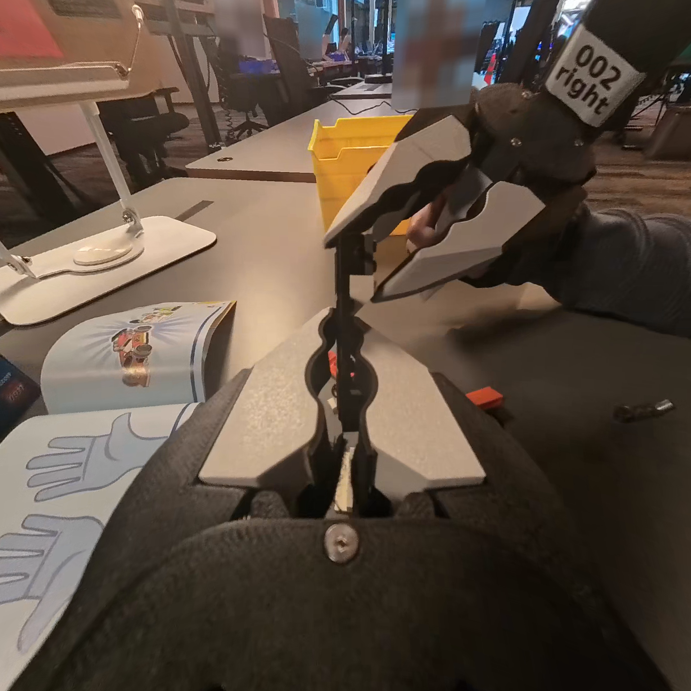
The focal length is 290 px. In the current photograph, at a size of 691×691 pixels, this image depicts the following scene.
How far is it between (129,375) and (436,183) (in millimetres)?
224

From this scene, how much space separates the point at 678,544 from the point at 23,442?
0.347 meters

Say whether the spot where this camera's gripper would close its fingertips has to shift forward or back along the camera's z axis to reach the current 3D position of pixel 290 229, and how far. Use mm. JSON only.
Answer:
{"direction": "forward", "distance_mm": 259}

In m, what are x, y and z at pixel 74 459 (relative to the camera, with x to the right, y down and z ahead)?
(-0.149, 0.063, 0.160)

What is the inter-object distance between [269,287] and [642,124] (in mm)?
5800

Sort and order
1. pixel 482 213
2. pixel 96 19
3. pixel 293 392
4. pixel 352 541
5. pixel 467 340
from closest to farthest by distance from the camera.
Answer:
1. pixel 352 541
2. pixel 293 392
3. pixel 482 213
4. pixel 467 340
5. pixel 96 19

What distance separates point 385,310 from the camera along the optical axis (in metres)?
0.274

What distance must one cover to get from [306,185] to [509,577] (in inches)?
24.03

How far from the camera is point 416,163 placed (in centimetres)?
13.8

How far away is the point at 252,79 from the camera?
124.31 inches

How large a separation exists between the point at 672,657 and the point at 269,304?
1.025 feet

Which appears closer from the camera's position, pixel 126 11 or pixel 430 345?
pixel 430 345

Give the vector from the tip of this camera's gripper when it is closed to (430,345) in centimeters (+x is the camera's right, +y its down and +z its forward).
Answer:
(7.0, 1.5, 8.7)

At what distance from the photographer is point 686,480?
0.523ft

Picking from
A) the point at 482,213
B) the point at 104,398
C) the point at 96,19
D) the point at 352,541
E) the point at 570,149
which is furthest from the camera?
the point at 96,19

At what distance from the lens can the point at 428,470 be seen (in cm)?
6.6

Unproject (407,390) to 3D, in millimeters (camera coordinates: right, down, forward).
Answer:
(19, 14, 88)

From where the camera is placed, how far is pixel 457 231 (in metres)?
0.131

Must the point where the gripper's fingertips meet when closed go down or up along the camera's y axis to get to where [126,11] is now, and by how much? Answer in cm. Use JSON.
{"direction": "up", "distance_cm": 34.2}

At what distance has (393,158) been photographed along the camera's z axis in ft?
0.447

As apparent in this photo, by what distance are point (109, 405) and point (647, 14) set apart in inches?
13.42

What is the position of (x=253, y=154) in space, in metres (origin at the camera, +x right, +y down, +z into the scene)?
(-0.218, -0.452, 0.686)

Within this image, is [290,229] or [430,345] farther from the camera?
[290,229]

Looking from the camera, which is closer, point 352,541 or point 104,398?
point 352,541

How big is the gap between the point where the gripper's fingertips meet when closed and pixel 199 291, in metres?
0.221

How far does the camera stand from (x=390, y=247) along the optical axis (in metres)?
0.363

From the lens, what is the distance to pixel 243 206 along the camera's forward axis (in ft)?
1.570
